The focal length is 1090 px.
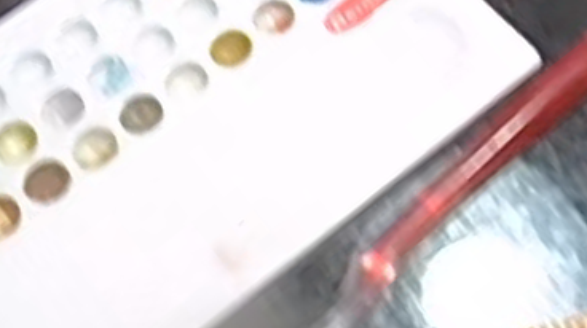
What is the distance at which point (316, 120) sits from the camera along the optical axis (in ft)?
0.85

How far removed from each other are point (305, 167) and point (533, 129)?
2.31 inches

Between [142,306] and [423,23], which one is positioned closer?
[142,306]

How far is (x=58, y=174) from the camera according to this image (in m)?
0.25

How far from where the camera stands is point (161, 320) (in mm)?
238

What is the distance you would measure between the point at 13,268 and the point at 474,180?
111 millimetres

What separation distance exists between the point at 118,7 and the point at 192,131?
39 millimetres

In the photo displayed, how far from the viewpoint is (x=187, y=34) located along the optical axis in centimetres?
26.7

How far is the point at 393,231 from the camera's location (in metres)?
0.26

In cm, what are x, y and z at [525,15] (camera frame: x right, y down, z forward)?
(6.0, -3.9, 28.4)

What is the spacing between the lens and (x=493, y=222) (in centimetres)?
26.1

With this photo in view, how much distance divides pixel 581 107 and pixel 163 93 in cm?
10.3

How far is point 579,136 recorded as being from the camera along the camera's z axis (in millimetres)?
269

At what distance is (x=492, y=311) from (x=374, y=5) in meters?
0.08

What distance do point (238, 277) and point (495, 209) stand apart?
6.5 centimetres

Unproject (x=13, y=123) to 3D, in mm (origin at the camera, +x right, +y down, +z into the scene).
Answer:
(-67, -10, 257)

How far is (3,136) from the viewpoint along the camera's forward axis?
25.6 centimetres

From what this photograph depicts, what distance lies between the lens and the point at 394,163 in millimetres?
256

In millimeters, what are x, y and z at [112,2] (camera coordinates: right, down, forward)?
(-46, -41, 270)
